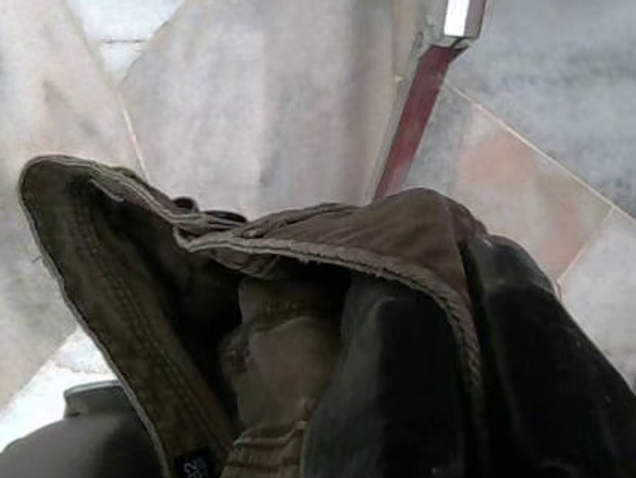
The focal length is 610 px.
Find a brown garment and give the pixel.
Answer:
(293, 345)

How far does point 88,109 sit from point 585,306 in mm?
578

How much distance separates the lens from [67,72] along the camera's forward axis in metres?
0.604

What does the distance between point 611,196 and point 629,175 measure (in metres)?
0.034

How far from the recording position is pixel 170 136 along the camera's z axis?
614 millimetres

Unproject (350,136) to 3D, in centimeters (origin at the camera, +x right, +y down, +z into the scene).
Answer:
(3.4, -10.6, 63.4)

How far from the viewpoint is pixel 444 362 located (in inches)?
2.40

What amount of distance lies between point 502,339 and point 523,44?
0.673 m

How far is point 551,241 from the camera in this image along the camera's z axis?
0.672 metres

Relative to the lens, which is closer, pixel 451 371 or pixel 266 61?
pixel 451 371

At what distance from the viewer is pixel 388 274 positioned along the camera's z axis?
74 millimetres

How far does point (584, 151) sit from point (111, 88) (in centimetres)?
51.4

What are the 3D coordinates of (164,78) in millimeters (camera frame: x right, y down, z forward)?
(-152, -159, 613)

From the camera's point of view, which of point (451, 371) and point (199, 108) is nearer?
point (451, 371)

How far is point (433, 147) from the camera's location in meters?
0.648

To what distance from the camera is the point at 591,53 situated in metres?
0.673

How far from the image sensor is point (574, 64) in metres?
0.670
